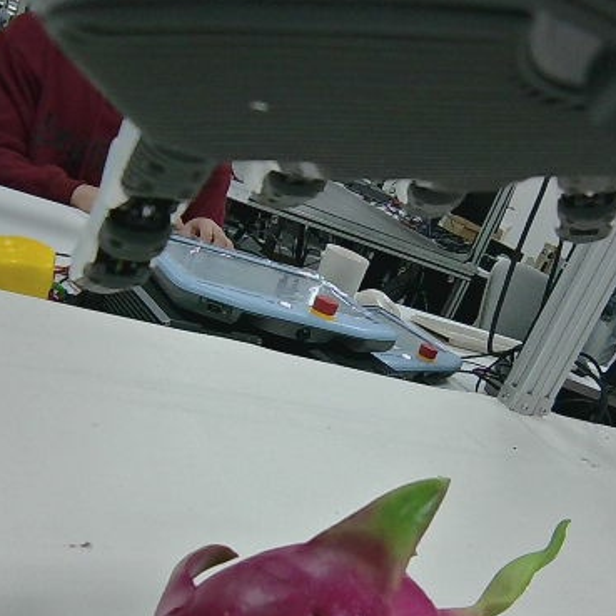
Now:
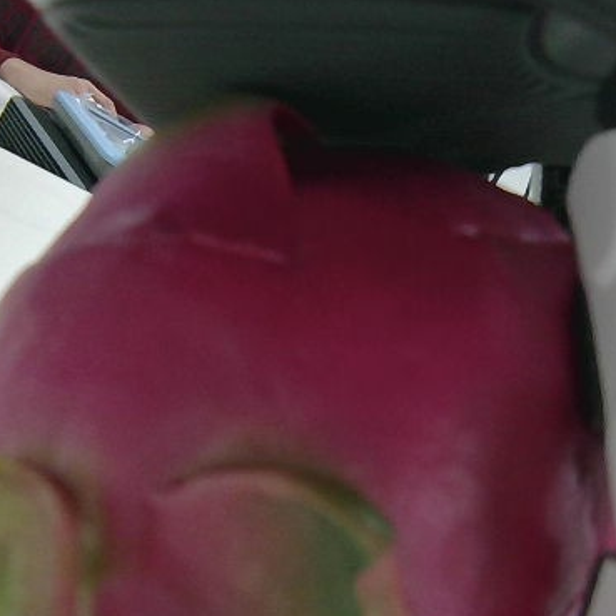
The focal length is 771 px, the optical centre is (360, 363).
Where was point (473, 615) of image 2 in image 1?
out of view
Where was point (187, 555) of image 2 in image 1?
out of view
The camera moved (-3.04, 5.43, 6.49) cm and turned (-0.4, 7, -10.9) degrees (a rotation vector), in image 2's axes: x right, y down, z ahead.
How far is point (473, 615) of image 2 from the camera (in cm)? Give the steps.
Match in image 1: out of view, so can't triangulate
Depth by eye ≈ 8.2 cm
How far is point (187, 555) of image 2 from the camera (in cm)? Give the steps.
Match in image 1: out of view, so can't triangulate
Depth by eye ≈ 7.8 cm
